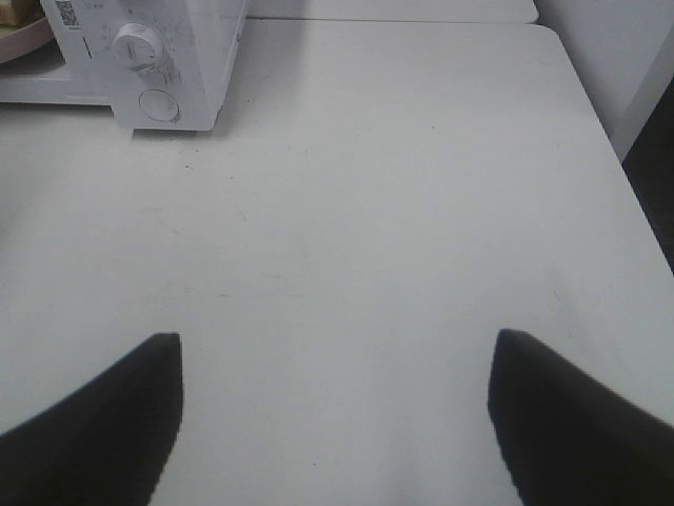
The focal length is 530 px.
farther from viewpoint the spot at (487, 471) vs the spot at (372, 311)	The spot at (372, 311)
farther from viewpoint the microwave at (158, 63) vs the spot at (437, 449)	The microwave at (158, 63)
farther from viewpoint the spot at (163, 392) vs the spot at (463, 133)	The spot at (463, 133)
the spot at (57, 270) camera depth	43 centimeters
camera-to-spot at (97, 329) distance	39 centimeters
